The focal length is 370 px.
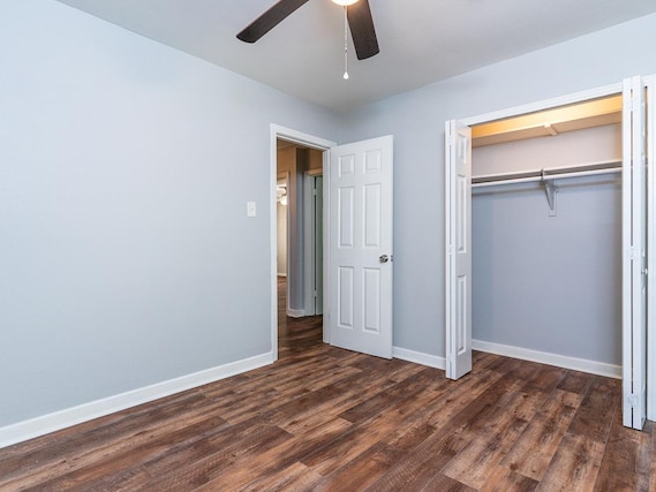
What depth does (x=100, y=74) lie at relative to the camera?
7.59 ft

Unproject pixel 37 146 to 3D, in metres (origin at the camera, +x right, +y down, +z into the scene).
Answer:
(-1.60, -0.55, 2.08)

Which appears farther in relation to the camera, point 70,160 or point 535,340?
point 535,340

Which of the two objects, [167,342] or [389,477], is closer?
[389,477]

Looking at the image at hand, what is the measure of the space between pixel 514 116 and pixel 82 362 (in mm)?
3338

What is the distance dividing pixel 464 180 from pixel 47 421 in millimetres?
3188

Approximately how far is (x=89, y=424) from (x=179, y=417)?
50cm

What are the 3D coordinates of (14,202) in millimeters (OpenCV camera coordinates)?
(-1671, -234, 2015)

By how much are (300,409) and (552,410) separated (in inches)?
62.5

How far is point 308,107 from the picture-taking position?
360 centimetres

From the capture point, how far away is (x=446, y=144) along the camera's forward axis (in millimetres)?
2895

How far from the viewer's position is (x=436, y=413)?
2.32 meters

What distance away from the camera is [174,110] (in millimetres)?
2653

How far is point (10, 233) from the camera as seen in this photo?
2.00 meters

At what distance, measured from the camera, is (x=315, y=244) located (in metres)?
5.23

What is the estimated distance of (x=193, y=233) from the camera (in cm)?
276

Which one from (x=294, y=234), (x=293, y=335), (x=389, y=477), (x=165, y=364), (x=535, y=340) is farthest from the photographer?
(x=294, y=234)

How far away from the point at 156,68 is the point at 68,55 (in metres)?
0.51

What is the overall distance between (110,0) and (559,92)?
287cm

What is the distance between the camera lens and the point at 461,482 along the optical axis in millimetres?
1650

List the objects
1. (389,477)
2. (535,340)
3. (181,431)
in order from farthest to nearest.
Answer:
1. (535,340)
2. (181,431)
3. (389,477)

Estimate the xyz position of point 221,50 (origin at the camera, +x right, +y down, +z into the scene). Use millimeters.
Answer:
(-745, -1380, 2640)

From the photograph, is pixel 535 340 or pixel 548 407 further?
pixel 535 340
